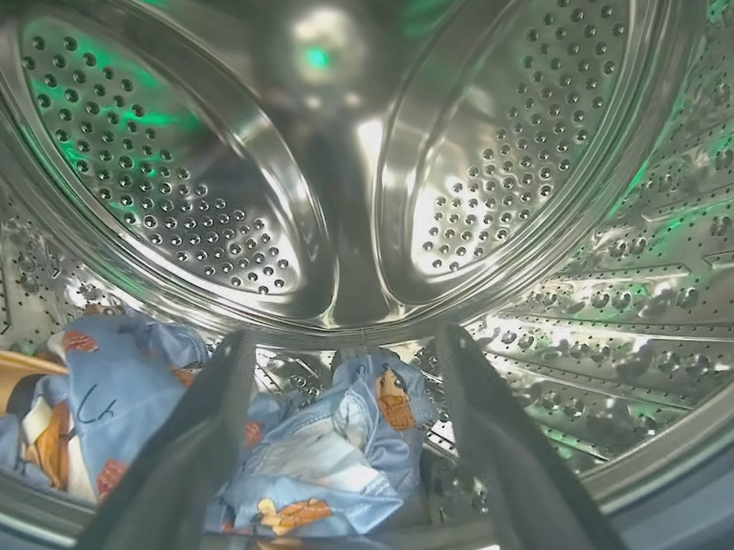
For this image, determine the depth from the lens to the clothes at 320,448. 8.9 inches
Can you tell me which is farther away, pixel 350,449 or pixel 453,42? pixel 453,42
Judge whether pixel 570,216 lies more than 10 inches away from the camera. yes
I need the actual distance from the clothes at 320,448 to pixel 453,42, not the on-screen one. 11.4 inches
